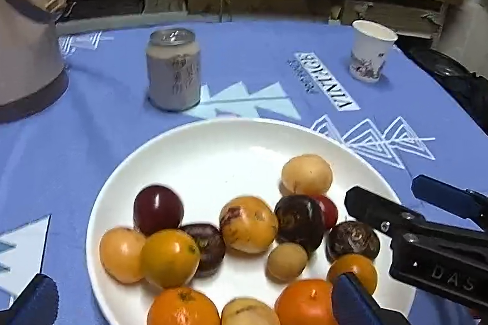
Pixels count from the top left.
**From which side should air be blown at the paper cup to move it toward the photo's middle, left or right?**
Right

**If you stood in front of the camera looking at it, would the paper cup be on your right?**
No

**Counting pixel rows from the top of the image, which of the paper cup or the tan round fruit at (306, 173) has the lower row index?**
The paper cup

